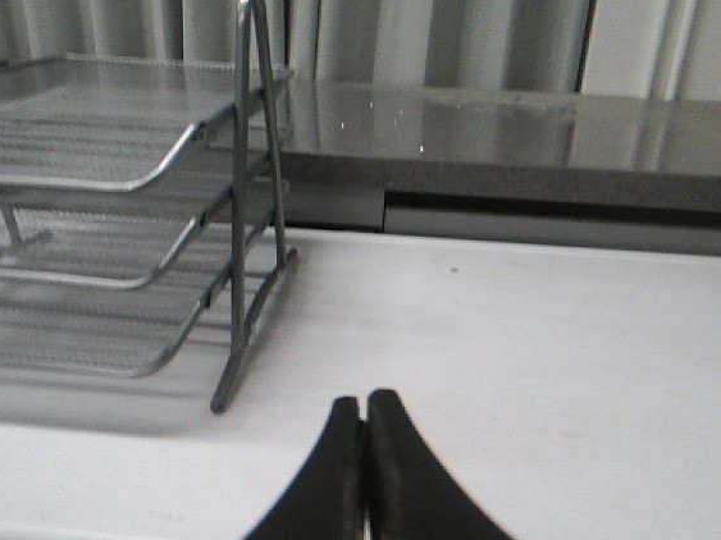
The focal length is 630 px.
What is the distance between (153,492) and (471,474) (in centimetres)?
19.1

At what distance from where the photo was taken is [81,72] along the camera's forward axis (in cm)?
64.7

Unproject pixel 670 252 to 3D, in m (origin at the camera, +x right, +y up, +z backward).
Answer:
(0.359, 0.020, -0.737)

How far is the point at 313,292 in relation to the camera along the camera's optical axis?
2.016 ft

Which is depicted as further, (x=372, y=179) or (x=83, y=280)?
(x=372, y=179)

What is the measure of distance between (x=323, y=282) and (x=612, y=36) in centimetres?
84.1

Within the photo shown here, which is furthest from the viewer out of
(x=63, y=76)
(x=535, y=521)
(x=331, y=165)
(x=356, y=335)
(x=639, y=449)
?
(x=331, y=165)

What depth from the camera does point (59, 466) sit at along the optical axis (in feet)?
1.265

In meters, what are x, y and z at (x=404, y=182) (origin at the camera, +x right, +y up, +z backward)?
(0.050, 0.102, -0.730)

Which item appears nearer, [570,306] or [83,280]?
[83,280]

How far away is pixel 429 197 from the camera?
0.749 metres

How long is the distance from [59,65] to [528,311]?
522mm

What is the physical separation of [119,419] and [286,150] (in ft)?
1.309

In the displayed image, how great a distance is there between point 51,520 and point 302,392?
0.582 feet

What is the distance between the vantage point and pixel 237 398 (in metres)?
0.453

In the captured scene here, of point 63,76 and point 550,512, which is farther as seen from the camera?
point 63,76

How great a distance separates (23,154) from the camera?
436 millimetres

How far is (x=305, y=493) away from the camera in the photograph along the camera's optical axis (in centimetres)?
8.0

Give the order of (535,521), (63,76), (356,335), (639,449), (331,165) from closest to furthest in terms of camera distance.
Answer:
(535,521)
(639,449)
(356,335)
(63,76)
(331,165)

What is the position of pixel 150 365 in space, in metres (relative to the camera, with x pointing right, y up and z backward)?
(-0.133, -0.060, -0.400)

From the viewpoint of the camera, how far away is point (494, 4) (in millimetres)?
1172

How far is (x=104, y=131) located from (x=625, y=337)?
46.8cm

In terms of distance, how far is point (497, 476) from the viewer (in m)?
0.391
